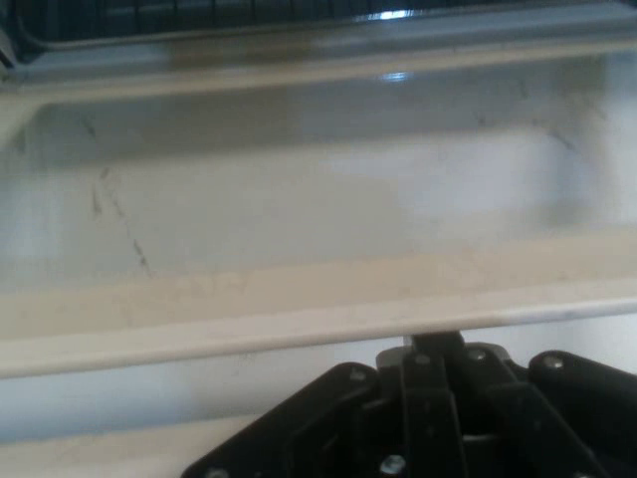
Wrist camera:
What distance separates the surface at x=128, y=267 from the dark oven rack near x=150, y=15?
[a] 339 mm [b] 157 mm
b
distance from camera to the dark oven rack near x=150, y=15?
[a] 377 mm [b] 252 mm
a
How far away from the viewer does the surface at x=433, y=158 sit?
[a] 382 mm [b] 554 mm
a
What is the depth value of the surface at x=473, y=29?
[a] 362 mm [b] 114 mm [c] 168 mm [d] 247 mm
a
Measure the straight-line distance from the surface at x=507, y=184 to the surface at x=504, y=63.
[a] 43 mm [b] 84 mm
b
the surface at x=128, y=267 further than 700 mm from cam
[a] No [b] Yes
a
From the camera, how far is the surface at x=257, y=68?
[a] 649 mm [b] 370 mm [c] 210 mm
b
the depth at the surface at x=507, y=184?
[a] 195 mm [b] 717 mm [c] 102 mm [d] 374 mm
d
